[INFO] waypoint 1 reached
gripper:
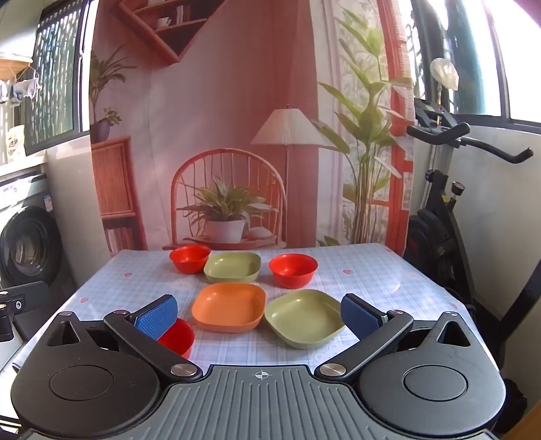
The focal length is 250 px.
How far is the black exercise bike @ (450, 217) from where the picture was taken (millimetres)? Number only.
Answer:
750
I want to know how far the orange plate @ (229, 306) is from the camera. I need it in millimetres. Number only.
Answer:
541
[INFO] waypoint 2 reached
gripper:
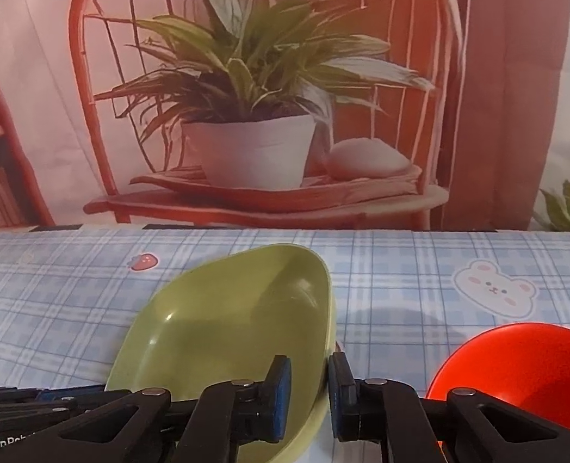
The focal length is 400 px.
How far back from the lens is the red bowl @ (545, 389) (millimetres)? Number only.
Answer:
177
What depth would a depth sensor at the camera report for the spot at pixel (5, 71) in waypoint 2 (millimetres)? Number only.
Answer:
406
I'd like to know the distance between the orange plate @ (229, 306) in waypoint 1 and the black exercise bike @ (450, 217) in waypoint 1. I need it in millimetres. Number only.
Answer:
842
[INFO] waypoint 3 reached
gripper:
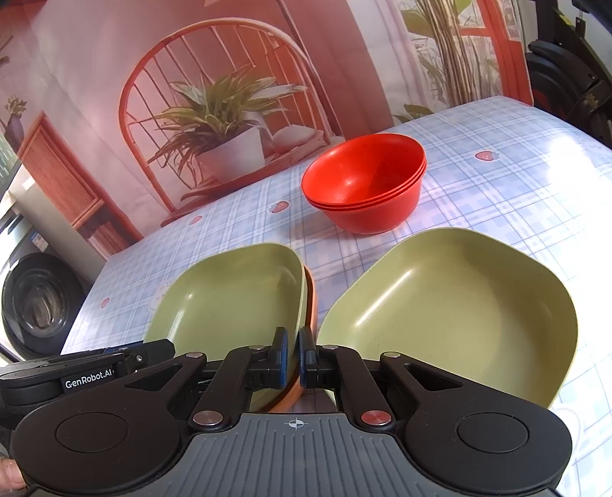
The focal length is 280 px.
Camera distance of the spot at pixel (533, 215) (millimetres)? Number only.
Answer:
185
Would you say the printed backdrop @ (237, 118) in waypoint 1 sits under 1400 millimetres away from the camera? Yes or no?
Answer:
Yes.
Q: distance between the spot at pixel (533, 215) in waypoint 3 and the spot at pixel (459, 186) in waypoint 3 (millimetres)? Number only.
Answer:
87
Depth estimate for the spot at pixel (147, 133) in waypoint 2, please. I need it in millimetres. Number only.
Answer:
447
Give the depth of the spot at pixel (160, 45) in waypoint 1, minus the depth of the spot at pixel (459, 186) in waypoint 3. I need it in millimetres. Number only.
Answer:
415
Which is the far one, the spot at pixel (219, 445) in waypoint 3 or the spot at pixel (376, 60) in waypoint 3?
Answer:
spot at pixel (376, 60) in waypoint 3
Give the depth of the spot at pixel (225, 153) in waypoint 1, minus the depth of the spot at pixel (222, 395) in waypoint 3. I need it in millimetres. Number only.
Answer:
758
